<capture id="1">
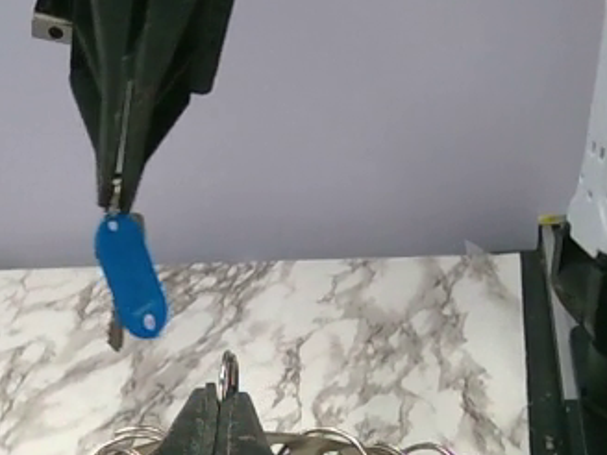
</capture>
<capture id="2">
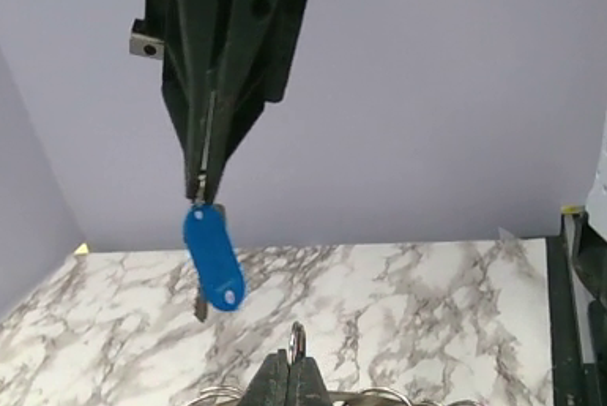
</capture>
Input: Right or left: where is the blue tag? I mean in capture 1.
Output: Left.
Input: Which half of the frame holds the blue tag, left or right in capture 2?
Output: Left.
